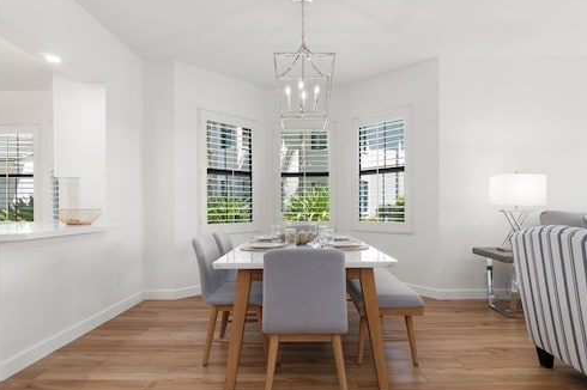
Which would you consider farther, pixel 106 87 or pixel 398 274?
pixel 398 274

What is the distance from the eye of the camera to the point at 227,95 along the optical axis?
15.2ft

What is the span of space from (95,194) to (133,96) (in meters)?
1.19

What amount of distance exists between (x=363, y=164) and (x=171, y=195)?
240 cm

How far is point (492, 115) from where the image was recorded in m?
3.97

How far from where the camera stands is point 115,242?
3.54 meters

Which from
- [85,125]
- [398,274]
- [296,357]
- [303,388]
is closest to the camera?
[303,388]

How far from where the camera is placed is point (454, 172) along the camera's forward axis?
397 cm

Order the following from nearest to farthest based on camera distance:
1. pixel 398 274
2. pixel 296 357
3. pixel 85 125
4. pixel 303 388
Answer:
pixel 303 388
pixel 296 357
pixel 85 125
pixel 398 274

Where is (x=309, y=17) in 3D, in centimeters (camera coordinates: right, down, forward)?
(14, -151, 316)

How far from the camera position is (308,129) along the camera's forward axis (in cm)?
492

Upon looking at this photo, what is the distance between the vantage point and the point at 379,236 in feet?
14.8

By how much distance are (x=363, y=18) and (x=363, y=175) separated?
2.02 m

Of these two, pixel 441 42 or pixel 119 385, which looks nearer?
pixel 119 385

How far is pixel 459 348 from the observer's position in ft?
8.45

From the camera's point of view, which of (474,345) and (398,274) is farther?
(398,274)

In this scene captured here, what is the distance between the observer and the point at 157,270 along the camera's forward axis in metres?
4.06

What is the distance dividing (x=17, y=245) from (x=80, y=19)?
6.16 ft

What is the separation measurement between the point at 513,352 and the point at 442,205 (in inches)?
69.8

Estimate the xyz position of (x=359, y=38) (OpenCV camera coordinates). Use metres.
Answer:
(0.65, -1.51, 3.57)

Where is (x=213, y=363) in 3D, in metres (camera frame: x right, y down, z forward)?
(-0.53, 1.13, 2.39)

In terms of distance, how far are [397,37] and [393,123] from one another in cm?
113

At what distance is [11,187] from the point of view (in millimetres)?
5181
